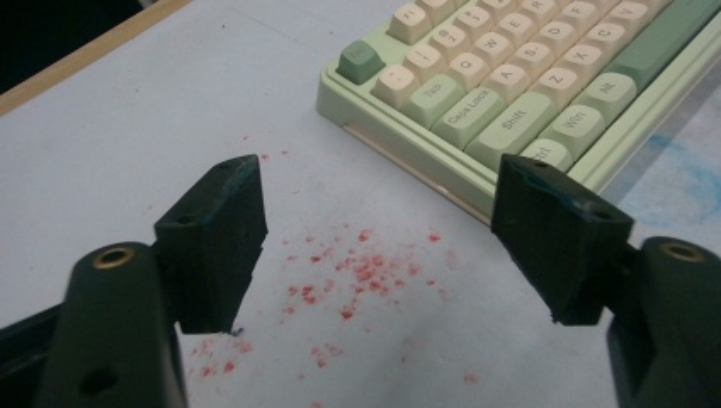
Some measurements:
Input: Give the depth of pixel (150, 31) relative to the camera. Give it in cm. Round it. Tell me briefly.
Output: The distance between the lens and pixel (150, 31) is 33 centimeters.
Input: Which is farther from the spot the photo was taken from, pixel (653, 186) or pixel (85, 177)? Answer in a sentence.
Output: In terms of distance to the camera, between pixel (653, 186) and pixel (85, 177) the larger belongs to pixel (85, 177).
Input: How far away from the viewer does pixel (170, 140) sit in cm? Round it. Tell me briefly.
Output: The camera is separated from pixel (170, 140) by 24 centimeters.
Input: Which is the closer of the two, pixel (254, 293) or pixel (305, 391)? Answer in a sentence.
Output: Between pixel (254, 293) and pixel (305, 391), the one more in the foreground is pixel (305, 391).
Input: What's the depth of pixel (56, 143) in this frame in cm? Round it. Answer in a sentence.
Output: Seen from the camera, pixel (56, 143) lies at a depth of 26 centimeters.
